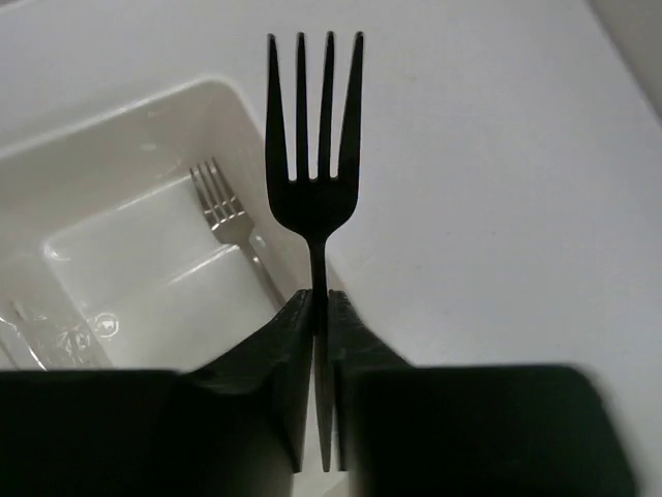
Input: Would taping a card over the right half of the image leave the silver fork at (222, 207) mostly uncovered?
Output: Yes.
Input: Would the silver fork at (222, 207) survive a crop that discards the right half of the image?
Output: Yes.
Input: Moving straight from the camera at a steady speed, which of the silver fork at (222, 207) or the black fork at (313, 198) would be reached later?
Output: The silver fork.
